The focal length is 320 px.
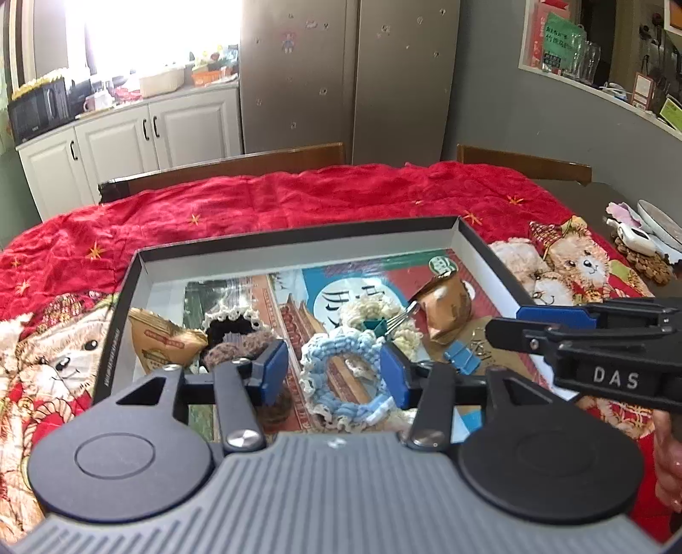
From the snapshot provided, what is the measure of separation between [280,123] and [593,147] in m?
1.130

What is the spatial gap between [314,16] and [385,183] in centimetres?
92.8

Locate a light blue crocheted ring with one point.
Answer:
(341,367)

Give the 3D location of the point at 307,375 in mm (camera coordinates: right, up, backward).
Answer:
(-18, -62, -182)

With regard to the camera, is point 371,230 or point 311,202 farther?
point 311,202

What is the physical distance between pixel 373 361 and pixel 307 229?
139 millimetres

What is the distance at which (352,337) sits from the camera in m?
0.193

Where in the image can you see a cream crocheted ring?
[374,309]

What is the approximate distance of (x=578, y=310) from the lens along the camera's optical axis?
0.513ft

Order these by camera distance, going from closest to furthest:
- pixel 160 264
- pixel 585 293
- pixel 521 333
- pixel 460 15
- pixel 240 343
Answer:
pixel 521 333
pixel 240 343
pixel 160 264
pixel 585 293
pixel 460 15

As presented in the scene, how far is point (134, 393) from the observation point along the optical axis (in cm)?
7.3

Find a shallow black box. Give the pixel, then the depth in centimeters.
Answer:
(298,241), 28.0 centimeters

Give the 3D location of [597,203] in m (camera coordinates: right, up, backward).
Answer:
(0.571, 0.148, -0.512)

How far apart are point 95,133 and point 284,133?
3.337 ft

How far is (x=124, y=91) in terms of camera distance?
1200mm

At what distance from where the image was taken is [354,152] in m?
1.279

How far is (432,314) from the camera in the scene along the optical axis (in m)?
0.224

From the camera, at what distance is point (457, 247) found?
31.0 centimetres

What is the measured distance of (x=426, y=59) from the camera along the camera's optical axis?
108.3 cm

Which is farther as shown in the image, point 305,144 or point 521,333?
point 305,144
